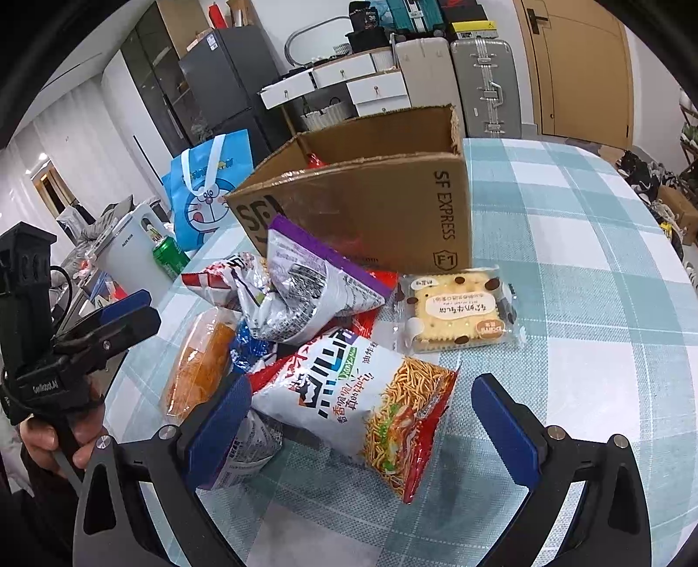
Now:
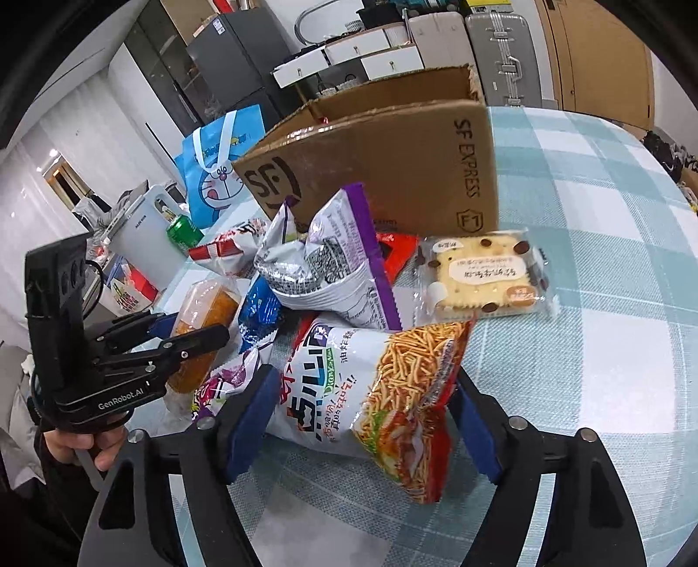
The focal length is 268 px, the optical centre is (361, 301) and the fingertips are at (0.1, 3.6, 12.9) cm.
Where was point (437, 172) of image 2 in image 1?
[417, 218]
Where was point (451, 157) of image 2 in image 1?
[430, 204]
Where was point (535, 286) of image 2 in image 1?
[503, 319]
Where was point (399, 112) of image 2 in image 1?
[385, 162]
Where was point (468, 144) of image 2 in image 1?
[445, 192]
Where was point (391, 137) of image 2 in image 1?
[377, 185]
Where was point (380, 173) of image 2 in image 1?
[365, 216]
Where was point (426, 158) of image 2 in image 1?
[408, 205]
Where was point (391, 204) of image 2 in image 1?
[375, 243]
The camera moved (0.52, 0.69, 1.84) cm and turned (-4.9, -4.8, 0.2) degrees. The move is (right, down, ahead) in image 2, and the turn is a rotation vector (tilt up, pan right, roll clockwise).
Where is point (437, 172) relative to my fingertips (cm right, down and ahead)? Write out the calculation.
Same point in image 1: (417, 218)
Lens distortion: too large to triangulate
Depth by eye ≈ 14.6 cm
Right of the camera ≈ 4.6 cm
Down from the camera ≈ -7.9 cm
Offset = (right, down, depth) − fingertips = (4.6, -7.9, 14.6) − (0.1, 3.6, 12.9) = (4.5, -11.5, 1.7) cm
Would closing now pinch that exact spot? no
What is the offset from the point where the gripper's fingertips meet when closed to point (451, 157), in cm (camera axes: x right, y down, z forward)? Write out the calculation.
Same point in image 1: (430, 204)
Lens distortion: too large to triangulate
Depth by eye ≈ 13.4 cm
Right of the camera ≈ 5.2 cm
Down from the camera ≈ -8.4 cm
Offset = (right, down, depth) − fingertips = (5.2, -8.4, 13.4) − (0.1, 3.6, 12.9) = (5.1, -12.0, 0.5) cm
Would closing now pinch that exact spot? no
